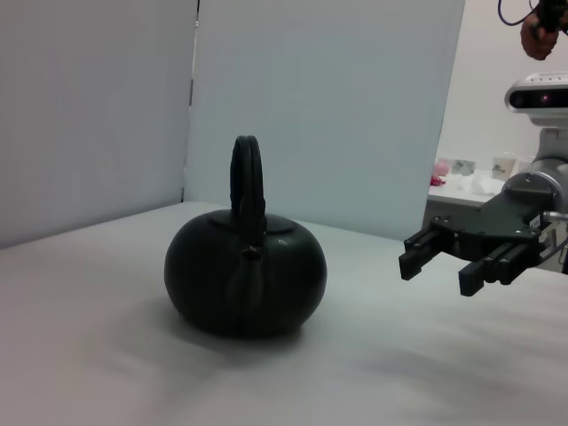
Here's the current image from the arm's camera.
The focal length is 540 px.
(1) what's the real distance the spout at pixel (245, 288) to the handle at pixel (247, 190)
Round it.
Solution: around 7 cm
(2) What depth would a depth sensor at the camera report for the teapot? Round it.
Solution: around 38 cm
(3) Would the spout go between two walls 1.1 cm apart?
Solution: no
